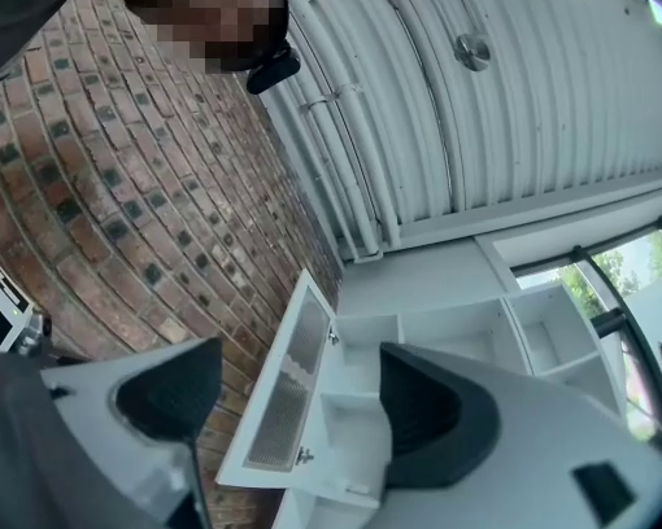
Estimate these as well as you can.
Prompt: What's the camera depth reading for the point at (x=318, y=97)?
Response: 0.764 meters

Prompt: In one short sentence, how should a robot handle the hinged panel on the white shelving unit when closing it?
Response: Push it gently along its hinge's arc, keeping fingers clear of the closing edge.

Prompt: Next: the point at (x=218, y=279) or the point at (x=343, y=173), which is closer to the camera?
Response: the point at (x=218, y=279)

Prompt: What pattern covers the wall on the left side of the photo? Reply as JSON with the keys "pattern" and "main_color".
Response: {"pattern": "brick", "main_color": "reddish-brown"}

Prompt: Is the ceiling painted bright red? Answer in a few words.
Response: No, it's whitish.

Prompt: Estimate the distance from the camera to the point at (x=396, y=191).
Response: 1.402 meters

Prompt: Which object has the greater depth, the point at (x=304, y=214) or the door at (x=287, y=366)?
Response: the point at (x=304, y=214)

